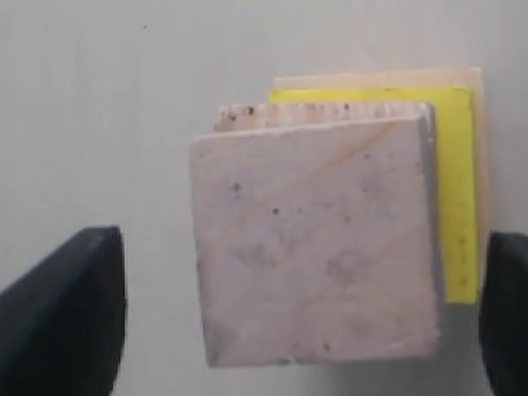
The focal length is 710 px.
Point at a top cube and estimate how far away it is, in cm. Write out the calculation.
Pixel: (319, 241)
Edges: (195, 237), (436, 227)
Span in pixels = √((436 - 195)² + (237 - 227)²) = 241 px
True span ≈ 4.1 cm
Distance from the camera = focal length × true span / span in pixels = 710 × 4.1 / 241 = 12.1 cm
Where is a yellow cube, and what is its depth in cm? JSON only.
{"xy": [462, 198], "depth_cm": 20.0}
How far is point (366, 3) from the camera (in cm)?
35.1
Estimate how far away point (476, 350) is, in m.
0.331
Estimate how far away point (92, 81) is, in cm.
38.1
